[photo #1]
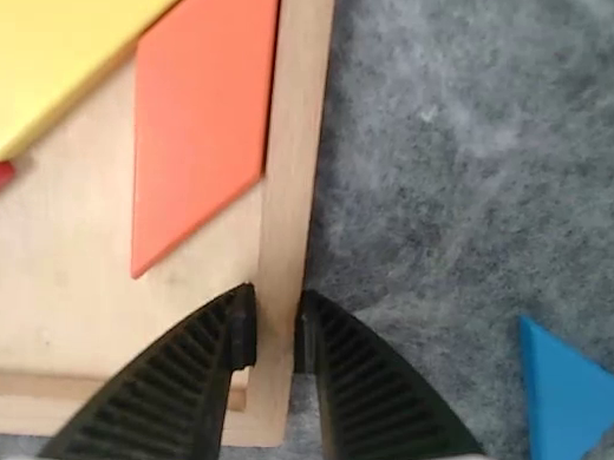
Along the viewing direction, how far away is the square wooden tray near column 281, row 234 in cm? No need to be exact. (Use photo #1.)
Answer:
12
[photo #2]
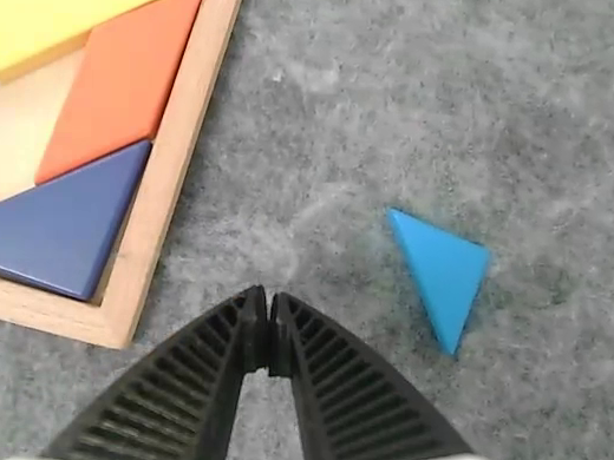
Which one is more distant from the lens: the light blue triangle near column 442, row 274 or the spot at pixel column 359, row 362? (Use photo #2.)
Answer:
light blue triangle near column 442, row 274
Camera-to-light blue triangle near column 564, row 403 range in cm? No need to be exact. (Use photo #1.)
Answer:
13
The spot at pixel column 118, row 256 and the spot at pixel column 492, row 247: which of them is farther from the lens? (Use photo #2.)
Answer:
spot at pixel column 492, row 247
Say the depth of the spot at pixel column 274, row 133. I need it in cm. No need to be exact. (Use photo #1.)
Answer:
11
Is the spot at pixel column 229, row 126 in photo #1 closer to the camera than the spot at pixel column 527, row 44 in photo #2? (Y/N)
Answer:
Y
